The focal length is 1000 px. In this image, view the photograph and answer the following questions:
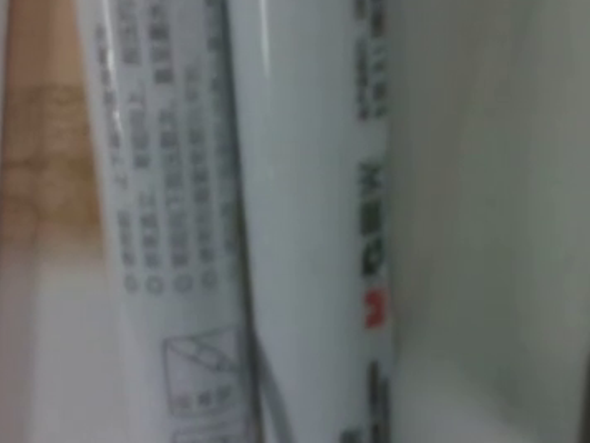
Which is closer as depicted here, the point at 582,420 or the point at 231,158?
the point at 231,158

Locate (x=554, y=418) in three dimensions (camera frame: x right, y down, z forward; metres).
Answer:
(0.032, 0.025, 0.125)

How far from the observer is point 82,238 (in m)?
0.12

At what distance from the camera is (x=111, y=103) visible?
0.309 ft

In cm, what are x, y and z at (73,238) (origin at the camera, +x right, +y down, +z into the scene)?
(-2.6, 0.2, 11.8)

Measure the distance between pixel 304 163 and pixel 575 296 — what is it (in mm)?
41

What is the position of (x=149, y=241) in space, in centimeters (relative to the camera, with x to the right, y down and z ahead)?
(-1.4, 0.2, 9.8)

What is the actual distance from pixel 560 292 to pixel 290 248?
3.7cm

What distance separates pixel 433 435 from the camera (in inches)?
4.91

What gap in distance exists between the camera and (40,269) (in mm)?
121

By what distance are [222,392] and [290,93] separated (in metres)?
0.03

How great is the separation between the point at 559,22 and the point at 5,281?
0.07 meters

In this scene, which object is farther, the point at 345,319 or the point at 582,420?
the point at 582,420

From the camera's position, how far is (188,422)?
4.07 inches

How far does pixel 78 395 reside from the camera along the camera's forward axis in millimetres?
125

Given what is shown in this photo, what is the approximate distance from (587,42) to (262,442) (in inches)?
2.25

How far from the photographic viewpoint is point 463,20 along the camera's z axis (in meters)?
0.11

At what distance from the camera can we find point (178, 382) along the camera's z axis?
4.04 inches

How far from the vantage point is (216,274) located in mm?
100
